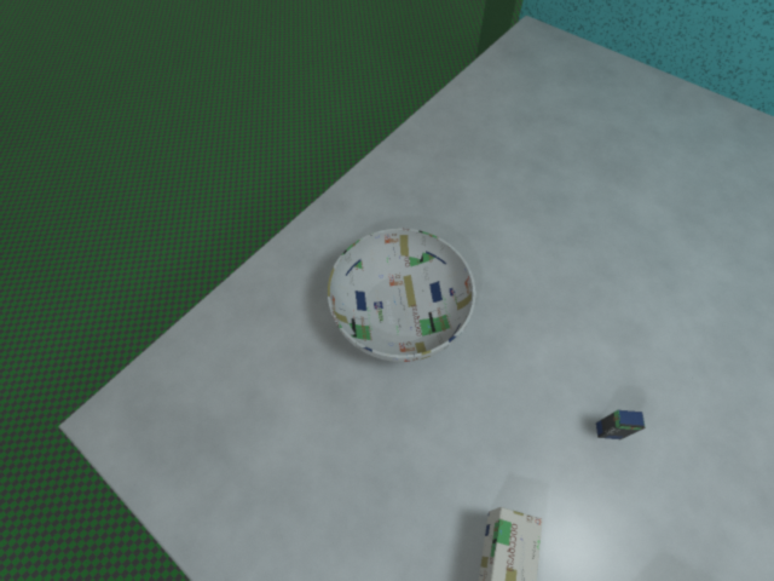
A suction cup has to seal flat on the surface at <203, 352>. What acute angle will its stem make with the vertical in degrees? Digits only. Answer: 0
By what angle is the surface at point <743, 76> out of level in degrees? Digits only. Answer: 90
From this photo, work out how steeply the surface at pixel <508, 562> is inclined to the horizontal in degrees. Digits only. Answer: 0
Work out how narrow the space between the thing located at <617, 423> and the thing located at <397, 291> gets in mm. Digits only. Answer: 156
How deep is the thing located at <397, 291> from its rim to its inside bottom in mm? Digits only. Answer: 47
